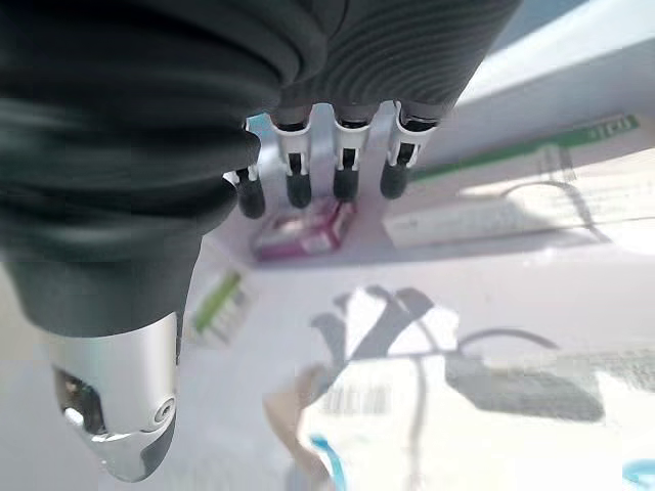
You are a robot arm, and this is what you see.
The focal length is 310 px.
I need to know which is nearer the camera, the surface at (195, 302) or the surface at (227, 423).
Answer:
the surface at (227, 423)
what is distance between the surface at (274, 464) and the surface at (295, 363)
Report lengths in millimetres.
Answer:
68 mm
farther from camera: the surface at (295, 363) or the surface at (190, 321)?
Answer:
the surface at (190, 321)
